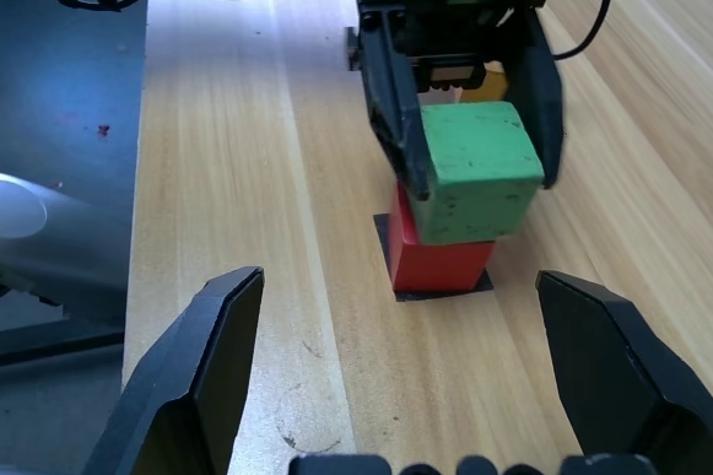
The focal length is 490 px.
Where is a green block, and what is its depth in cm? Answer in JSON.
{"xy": [476, 163], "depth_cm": 16.8}
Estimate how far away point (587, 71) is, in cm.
33.1
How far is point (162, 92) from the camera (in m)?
0.290
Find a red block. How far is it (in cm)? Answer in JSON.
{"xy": [437, 260], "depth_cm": 20.5}
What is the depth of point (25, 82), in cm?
135.3
